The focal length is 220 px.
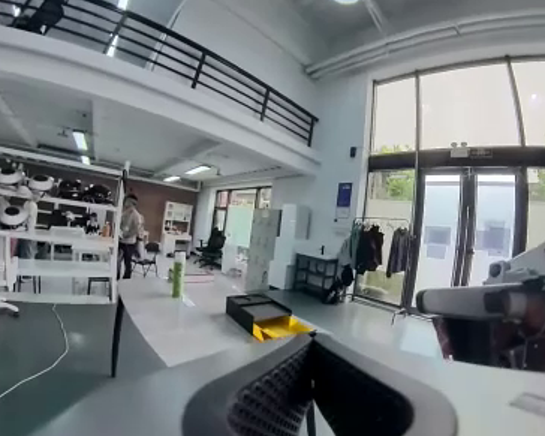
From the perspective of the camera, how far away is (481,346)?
0.512ft

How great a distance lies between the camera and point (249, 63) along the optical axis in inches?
144.20

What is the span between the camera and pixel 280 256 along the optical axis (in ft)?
14.354

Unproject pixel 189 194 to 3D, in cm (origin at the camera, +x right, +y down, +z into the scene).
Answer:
(-270.4, -77.6, 726.8)

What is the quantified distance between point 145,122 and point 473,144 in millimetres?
5383

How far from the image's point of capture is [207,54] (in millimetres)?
3043

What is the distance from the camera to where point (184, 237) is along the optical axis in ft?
23.376

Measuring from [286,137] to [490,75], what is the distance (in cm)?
376.0

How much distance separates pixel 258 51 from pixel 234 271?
5086 millimetres

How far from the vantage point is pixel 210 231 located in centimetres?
704.2

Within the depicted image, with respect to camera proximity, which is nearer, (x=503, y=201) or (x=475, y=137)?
(x=503, y=201)

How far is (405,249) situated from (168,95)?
3899 millimetres

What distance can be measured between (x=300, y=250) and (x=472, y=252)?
2.955m

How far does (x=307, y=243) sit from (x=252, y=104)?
9.113 ft

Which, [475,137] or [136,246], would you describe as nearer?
[475,137]

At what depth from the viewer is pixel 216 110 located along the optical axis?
3027mm

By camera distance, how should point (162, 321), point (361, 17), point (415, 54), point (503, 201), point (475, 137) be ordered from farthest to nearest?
point (361, 17) → point (415, 54) → point (475, 137) → point (503, 201) → point (162, 321)

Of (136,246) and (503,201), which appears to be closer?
(503,201)

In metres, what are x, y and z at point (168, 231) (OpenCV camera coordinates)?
(-3.269, 0.410, 6.931)

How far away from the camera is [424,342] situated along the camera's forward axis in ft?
6.966

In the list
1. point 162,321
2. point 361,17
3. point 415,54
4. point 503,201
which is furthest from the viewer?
point 361,17

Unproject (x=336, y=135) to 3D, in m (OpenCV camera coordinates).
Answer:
(1.254, -1.685, 4.296)

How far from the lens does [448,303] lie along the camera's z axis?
159 millimetres
